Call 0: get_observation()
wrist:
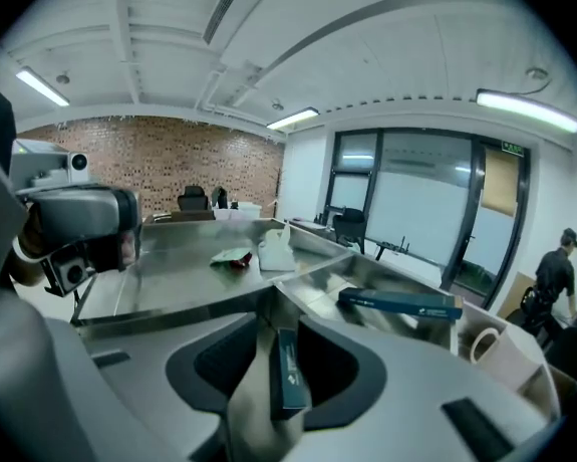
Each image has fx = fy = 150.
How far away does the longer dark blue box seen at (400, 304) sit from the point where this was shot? 0.18 m.
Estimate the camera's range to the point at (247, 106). 2.55 m.
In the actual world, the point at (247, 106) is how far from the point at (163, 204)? 2.71 m.
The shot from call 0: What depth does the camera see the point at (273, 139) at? 3.68 m.
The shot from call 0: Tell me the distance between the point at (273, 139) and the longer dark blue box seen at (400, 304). 4.35 m.
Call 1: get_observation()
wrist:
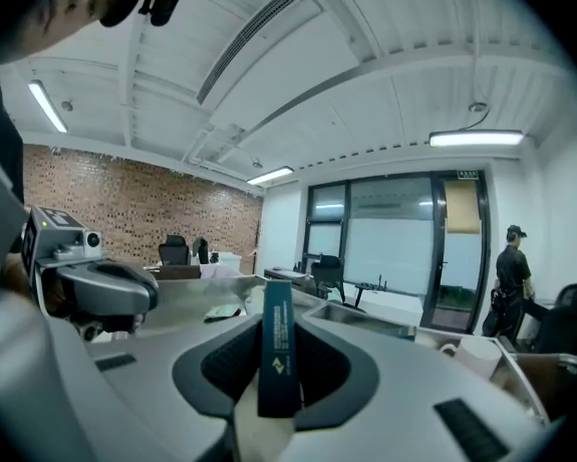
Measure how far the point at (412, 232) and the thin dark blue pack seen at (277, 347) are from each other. 2.98 m.
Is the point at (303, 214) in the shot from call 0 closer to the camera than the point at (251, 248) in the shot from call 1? Yes.
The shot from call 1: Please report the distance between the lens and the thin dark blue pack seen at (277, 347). 0.07 m.
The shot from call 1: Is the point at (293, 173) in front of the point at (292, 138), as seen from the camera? No.
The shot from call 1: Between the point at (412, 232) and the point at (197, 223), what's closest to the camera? The point at (412, 232).
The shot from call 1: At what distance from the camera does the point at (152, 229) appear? 2.54 m.
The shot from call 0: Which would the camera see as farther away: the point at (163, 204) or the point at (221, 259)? The point at (163, 204).
